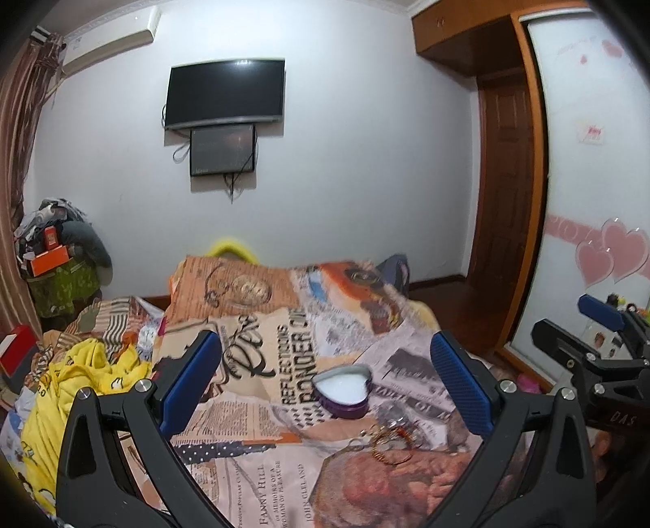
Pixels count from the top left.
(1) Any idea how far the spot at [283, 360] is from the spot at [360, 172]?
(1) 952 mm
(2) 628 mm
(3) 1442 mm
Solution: (3) 1442 mm
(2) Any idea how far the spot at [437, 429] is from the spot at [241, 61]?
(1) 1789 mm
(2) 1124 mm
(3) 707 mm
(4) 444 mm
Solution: (1) 1789 mm
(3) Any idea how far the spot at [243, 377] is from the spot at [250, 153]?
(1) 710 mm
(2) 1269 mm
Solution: (2) 1269 mm
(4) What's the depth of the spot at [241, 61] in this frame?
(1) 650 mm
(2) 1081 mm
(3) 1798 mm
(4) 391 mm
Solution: (2) 1081 mm
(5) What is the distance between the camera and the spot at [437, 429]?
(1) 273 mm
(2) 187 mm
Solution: (1) 273 mm
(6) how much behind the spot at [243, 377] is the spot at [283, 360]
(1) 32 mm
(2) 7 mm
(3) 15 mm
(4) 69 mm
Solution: (4) 69 mm
